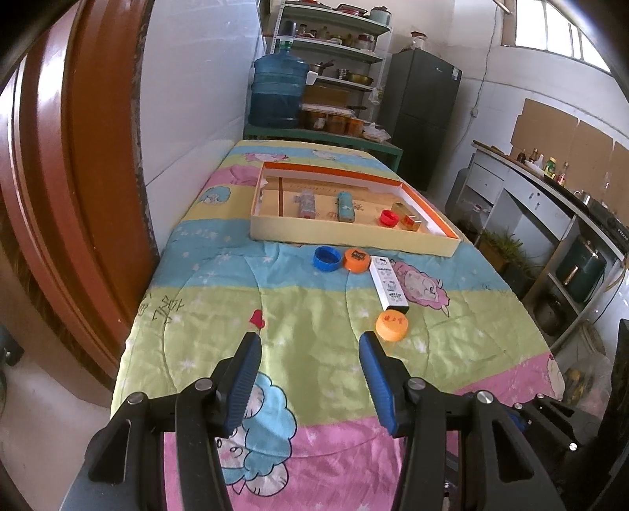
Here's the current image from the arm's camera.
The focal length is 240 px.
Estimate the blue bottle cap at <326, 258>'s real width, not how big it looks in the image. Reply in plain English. My estimate is 3 centimeters.
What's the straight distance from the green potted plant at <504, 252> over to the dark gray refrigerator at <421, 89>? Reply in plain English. About 158 centimeters.
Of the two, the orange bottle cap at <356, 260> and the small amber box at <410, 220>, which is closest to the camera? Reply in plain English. The orange bottle cap, it seems.
